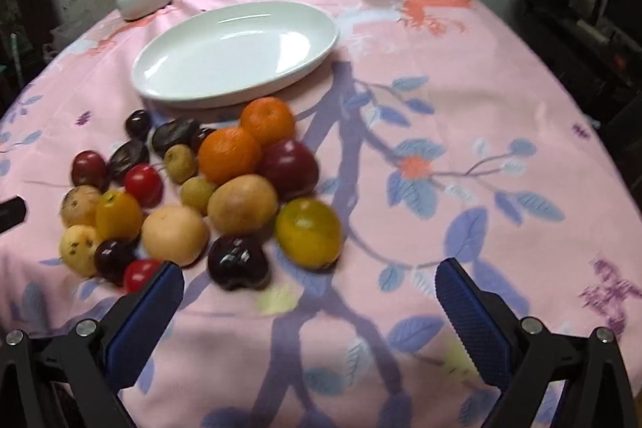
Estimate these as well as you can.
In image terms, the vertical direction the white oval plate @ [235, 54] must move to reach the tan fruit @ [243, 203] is down.
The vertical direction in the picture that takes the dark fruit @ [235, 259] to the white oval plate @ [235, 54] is up.
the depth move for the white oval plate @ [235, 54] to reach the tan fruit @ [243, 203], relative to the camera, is closer
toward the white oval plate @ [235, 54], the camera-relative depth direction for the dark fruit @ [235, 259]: farther
